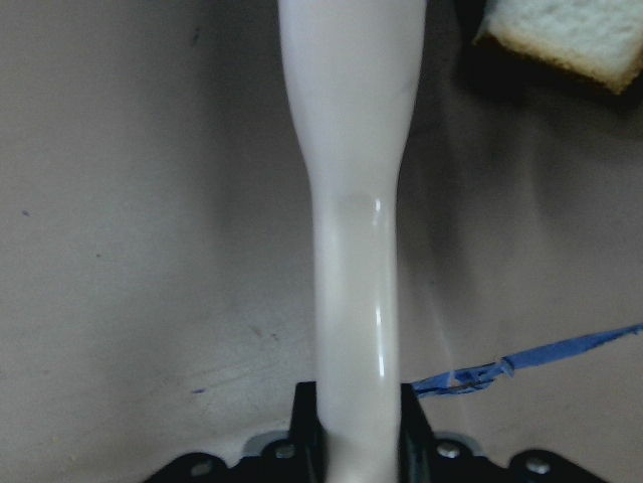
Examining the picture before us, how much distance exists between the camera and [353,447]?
127mm

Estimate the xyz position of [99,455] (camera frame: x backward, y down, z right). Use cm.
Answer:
(-24.4, 11.3, -11.9)

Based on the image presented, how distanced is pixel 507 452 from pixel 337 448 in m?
0.151

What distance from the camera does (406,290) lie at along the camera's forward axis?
211 millimetres

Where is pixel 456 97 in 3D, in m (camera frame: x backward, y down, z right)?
(-0.185, -0.057, 0.052)

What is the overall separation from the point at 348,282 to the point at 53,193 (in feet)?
0.483

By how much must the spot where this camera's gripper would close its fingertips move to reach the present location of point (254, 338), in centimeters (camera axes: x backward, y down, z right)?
(-6.0, -1.2, -4.5)

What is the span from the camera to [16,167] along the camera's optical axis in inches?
7.75

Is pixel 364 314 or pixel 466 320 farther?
pixel 466 320

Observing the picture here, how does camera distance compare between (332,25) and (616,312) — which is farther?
(616,312)

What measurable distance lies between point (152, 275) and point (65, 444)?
0.111m

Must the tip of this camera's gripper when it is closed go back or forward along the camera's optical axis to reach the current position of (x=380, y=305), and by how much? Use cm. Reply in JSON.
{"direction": "back", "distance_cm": 3.3}

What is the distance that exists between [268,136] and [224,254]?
0.183 ft

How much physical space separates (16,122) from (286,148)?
11.2cm

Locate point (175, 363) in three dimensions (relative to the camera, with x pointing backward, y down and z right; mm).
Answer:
(-226, 60, -73)

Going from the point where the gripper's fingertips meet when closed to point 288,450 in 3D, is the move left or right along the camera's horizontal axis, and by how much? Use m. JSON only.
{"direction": "left", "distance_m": 0.021}

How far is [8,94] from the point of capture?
0.188 metres

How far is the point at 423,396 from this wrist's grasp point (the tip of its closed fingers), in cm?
7.9

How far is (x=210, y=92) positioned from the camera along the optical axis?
0.610 feet

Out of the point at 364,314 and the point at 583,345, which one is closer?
the point at 364,314

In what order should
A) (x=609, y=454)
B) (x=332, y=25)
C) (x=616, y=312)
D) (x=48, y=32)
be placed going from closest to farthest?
(x=332, y=25) < (x=48, y=32) < (x=616, y=312) < (x=609, y=454)

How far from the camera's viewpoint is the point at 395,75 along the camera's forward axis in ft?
0.411

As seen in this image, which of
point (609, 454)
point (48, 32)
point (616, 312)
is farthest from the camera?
point (609, 454)

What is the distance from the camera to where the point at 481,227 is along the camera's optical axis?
0.660ft

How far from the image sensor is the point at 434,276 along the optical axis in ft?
0.684

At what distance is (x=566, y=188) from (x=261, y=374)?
161mm

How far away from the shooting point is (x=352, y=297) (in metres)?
0.126
